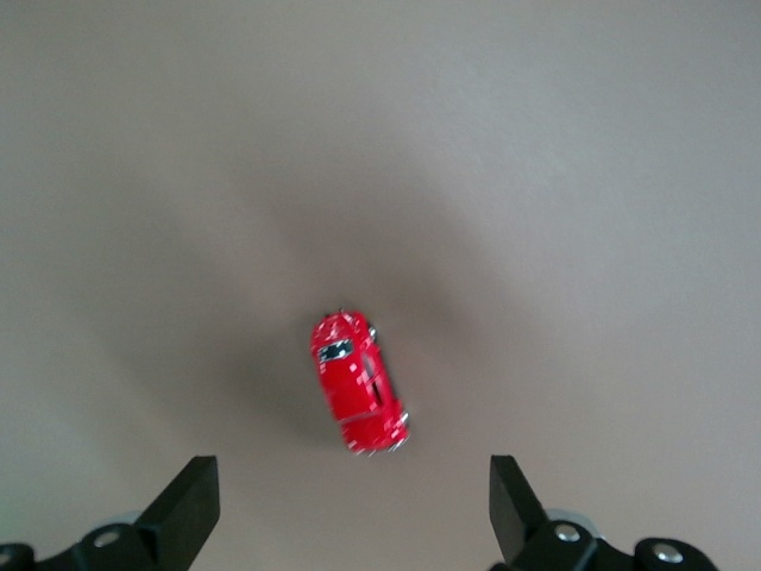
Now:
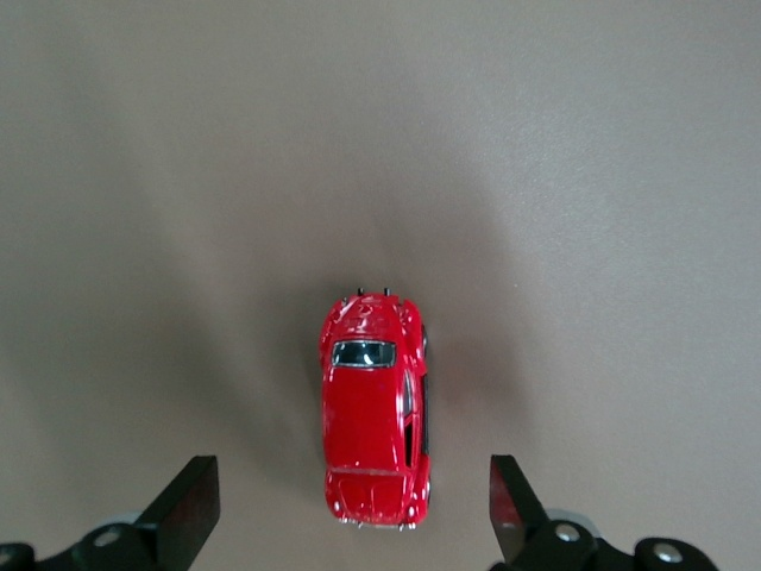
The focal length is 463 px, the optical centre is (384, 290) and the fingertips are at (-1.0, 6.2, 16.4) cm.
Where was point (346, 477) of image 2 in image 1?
[349, 425]
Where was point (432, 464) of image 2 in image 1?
[403, 401]
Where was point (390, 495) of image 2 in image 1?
[377, 429]
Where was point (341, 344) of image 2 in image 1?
[323, 349]
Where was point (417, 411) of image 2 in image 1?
[378, 374]
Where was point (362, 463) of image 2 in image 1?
[353, 414]
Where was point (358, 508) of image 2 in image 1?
[361, 442]
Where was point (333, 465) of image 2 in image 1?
[338, 420]
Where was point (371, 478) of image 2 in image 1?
[362, 422]
